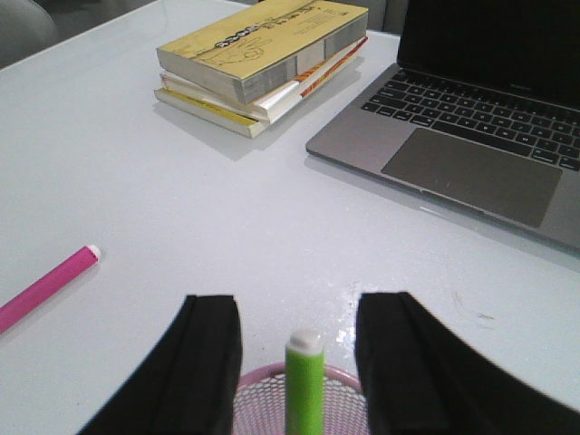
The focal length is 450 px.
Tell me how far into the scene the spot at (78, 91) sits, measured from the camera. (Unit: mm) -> approx. 579 millimetres
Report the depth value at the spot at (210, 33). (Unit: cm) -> approx. 52.9 centimetres
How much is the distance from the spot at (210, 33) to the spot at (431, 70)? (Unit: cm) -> approx. 26.8 centimetres
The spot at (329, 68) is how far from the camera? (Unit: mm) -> approx. 536 millimetres
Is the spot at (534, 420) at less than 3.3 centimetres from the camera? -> no
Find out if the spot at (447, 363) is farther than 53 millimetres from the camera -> yes
